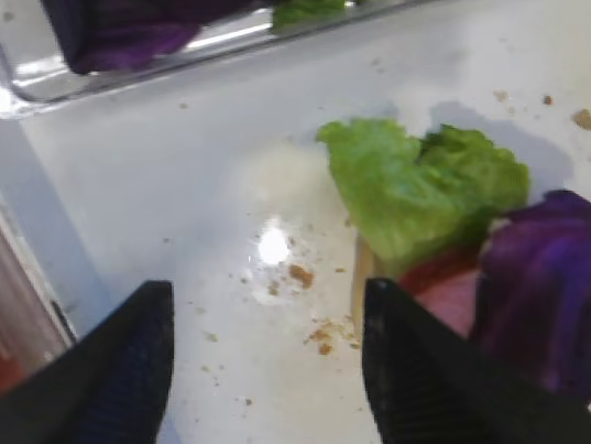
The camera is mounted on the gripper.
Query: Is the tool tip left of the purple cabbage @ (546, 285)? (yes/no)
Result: yes
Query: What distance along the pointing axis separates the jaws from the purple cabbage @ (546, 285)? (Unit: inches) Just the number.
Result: 1.4
